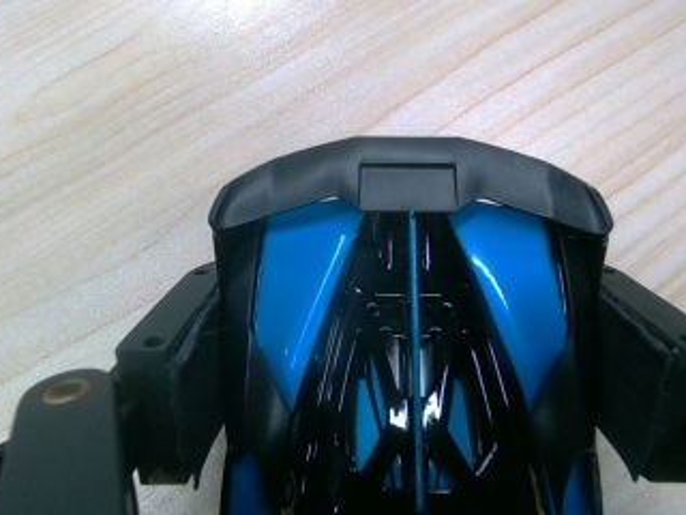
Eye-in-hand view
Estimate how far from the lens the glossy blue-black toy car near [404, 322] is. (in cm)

Roughly 7.3 centimeters.

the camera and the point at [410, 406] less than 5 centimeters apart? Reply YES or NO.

NO

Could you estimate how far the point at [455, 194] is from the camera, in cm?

Close to 7.1 centimeters.

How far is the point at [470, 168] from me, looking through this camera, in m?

Maybe 0.071 meters.

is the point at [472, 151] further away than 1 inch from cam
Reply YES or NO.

YES

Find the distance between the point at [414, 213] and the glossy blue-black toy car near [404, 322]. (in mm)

It comes to 17 millimeters.

